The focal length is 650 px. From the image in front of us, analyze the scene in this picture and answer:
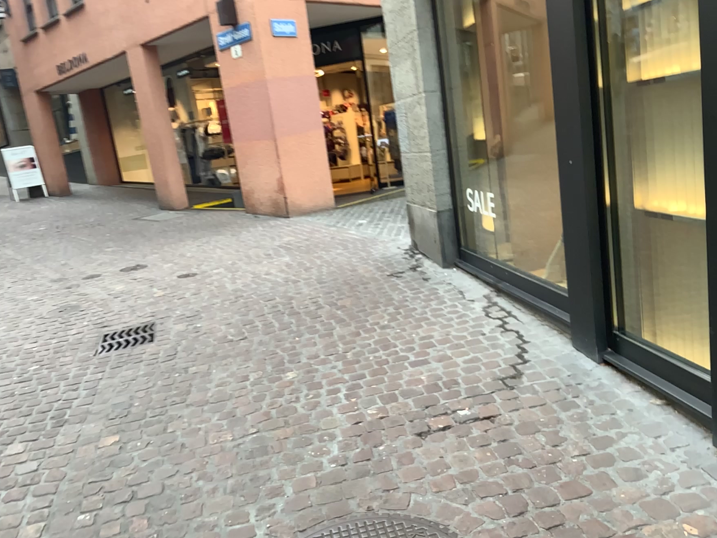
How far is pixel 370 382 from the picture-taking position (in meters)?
3.26

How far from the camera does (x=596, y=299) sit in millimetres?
3046

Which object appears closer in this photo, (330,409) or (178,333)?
(330,409)

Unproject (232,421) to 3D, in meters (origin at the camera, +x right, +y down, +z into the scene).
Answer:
(-0.59, 0.72, 3.05)

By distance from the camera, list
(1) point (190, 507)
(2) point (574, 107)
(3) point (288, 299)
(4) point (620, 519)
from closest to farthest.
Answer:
(4) point (620, 519) < (1) point (190, 507) < (2) point (574, 107) < (3) point (288, 299)

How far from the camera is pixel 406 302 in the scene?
4.41 metres

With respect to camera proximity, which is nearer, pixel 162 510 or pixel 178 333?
pixel 162 510

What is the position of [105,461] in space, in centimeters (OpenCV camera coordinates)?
(-113, 86, 286)

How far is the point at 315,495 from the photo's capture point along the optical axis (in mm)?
2396

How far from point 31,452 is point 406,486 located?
1828 mm

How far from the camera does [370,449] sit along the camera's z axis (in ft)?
8.68

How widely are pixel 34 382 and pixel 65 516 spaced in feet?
5.44

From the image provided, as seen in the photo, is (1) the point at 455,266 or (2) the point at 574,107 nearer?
(2) the point at 574,107

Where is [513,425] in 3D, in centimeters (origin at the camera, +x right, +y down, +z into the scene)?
(63, 64, 267)

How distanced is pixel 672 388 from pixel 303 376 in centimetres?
175

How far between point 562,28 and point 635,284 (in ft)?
3.97

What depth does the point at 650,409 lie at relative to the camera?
261cm

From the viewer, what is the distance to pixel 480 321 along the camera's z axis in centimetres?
388

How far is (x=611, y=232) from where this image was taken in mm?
3060

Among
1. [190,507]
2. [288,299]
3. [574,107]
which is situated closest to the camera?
[190,507]

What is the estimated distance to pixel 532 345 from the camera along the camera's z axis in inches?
134

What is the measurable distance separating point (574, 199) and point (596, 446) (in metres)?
1.15

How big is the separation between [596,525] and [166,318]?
3.60 m
